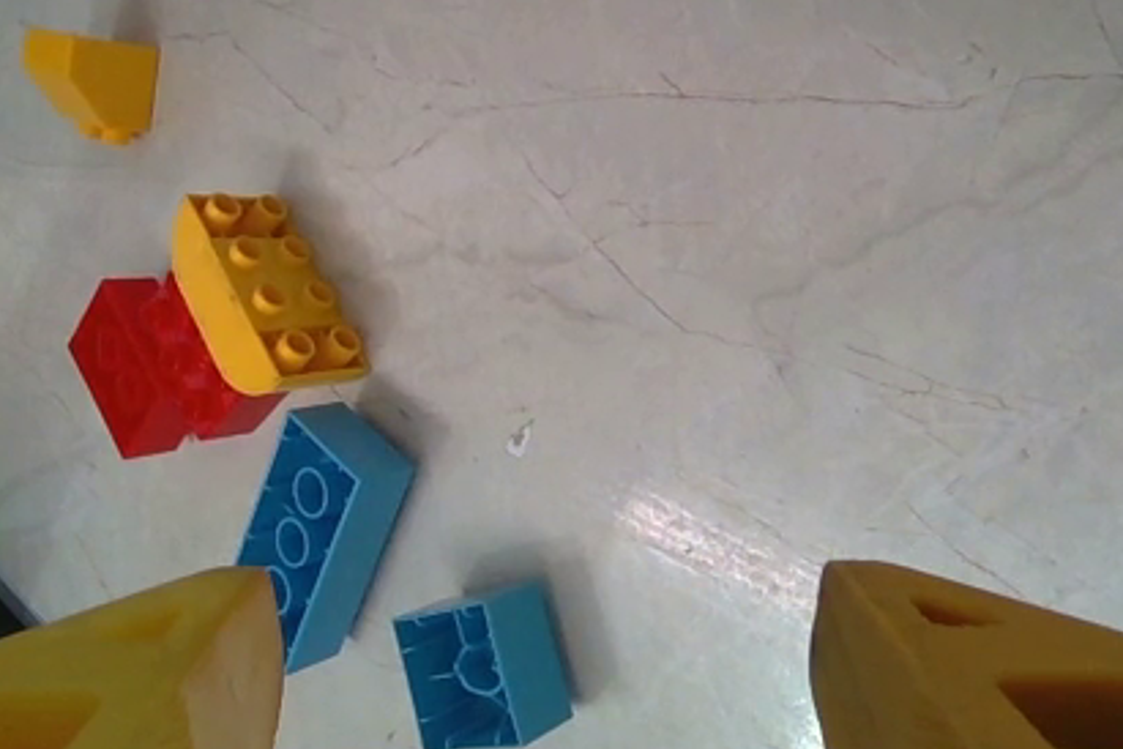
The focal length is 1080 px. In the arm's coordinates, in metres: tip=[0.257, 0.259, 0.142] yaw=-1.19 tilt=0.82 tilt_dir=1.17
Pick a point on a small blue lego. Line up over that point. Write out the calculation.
Small blue lego: at (479, 654)
Where the gripper would land: (971, 449)
Offset right in the image ≈ -0.113 m
Offset up in the image ≈ -0.055 m
Image right, in the arm's axes = (cos(yaw), sin(yaw)) = (cos(-1.19), sin(-1.19)) = (0.372, -0.928)
Image up, in the arm's axes = (-sin(yaw), cos(yaw)) = (0.928, 0.372)
Move = offset right × image right + offset up × image up = -0.113 × (0.372, -0.928) + (-0.055) × (0.928, 0.372) = (-0.093, 0.084) m
Goal = tip + move = (0.257, 0.259) + (-0.093, 0.084) = (0.164, 0.343) m
Length of the move = √((-0.093)² + 0.084²) = 0.125 m
Already lined up (within 0.02 m)? 0.125 ≥ 0.02, so no
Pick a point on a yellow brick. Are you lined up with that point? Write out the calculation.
Yellow brick: at (274, 326)
Where the gripper would land: (971, 449)
Offset right in the image ≈ -0.169 m
Offset up in the image ≈ 0.022 m
Image right, in the arm's axes = (cos(yaw), sin(yaw)) = (cos(-1.19), sin(-1.19)) = (0.372, -0.928)
Image up, in the arm's axes = (-sin(yaw), cos(yaw)) = (0.928, 0.372)
Move = offset right × image right + offset up × image up = -0.169 × (0.372, -0.928) + 0.022 × (0.928, 0.372) = (-0.042, 0.165) m
Goal = tip + move = (0.257, 0.259) + (-0.042, 0.165) = (0.215, 0.424) m
Length of the move = √((-0.042)² + 0.165²) = 0.170 m
Lined up (within 0.02 m)? 0.170 ≥ 0.02, so no
